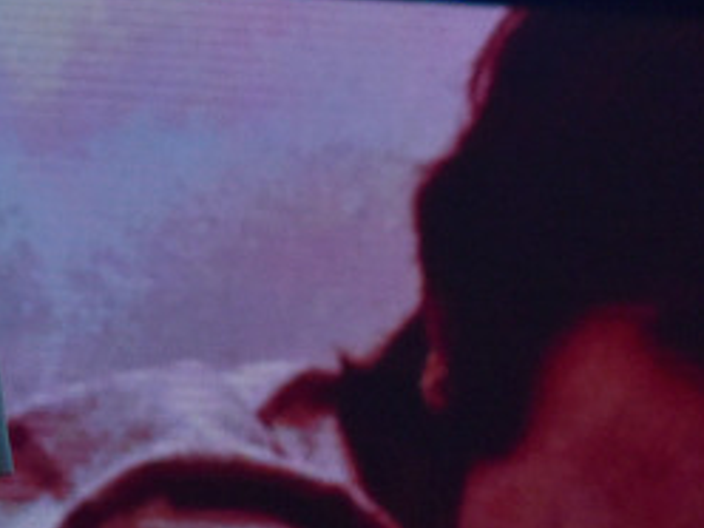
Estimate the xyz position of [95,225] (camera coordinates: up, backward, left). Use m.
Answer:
(0.07, -7.27, 0.44)

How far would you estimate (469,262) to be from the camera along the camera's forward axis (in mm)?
7432

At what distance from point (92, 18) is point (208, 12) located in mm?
209

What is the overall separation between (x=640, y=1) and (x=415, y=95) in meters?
0.50

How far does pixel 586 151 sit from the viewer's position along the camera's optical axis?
7.51 meters

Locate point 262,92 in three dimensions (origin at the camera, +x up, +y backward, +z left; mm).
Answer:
(296, -7389, 154)

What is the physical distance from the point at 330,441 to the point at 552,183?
24.0 inches

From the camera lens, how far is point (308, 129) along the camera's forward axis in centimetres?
740

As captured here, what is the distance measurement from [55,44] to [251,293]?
1.77 ft

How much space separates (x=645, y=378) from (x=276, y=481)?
685 mm

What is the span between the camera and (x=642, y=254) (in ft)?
24.7

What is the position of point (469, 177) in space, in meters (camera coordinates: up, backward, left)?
(0.15, -7.45, -0.20)

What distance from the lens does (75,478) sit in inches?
284

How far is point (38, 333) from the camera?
7214 millimetres

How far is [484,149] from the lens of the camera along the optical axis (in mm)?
7456

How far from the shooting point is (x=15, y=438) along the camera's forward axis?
719cm

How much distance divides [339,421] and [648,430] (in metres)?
0.56

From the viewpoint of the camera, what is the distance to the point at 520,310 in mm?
7451
